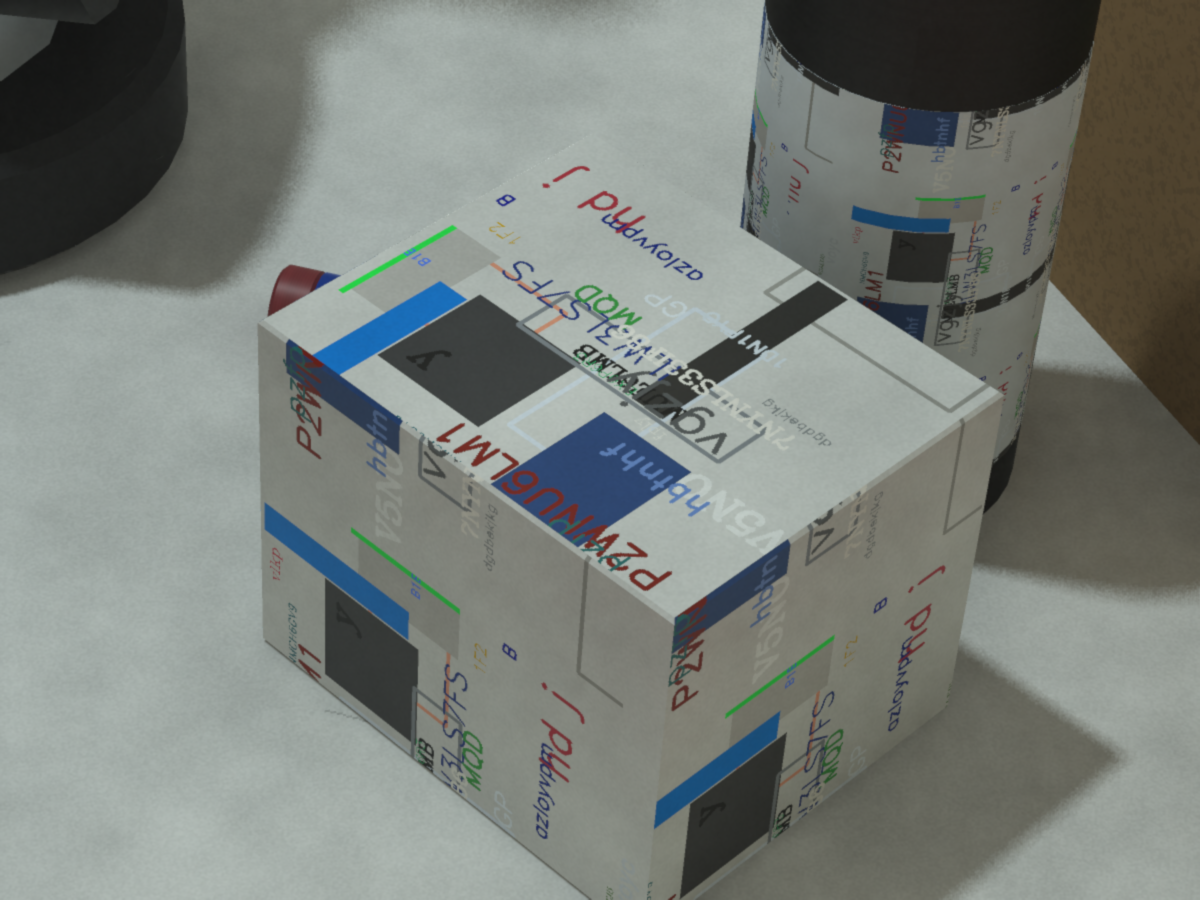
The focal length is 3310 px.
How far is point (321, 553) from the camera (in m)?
0.67
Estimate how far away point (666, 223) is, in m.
0.67
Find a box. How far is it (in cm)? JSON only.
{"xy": [618, 519], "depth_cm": 60.5}
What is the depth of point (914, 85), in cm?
65.0
